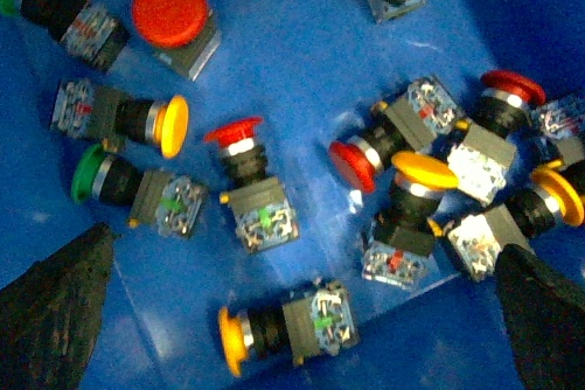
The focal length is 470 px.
Input: Turned upside down by a half turn, would the image show the yellow button near (427, 172) in its left half?
Output: yes
Input: If the robot finishes with the yellow button near (427, 172) and moves on to the red cap near (171, 6), is its sideways motion in the image to the left or right?
Output: left
Input: Which half of the picture (left or right) would you mask so that the red cap near (171, 6) stays visible?
Output: right
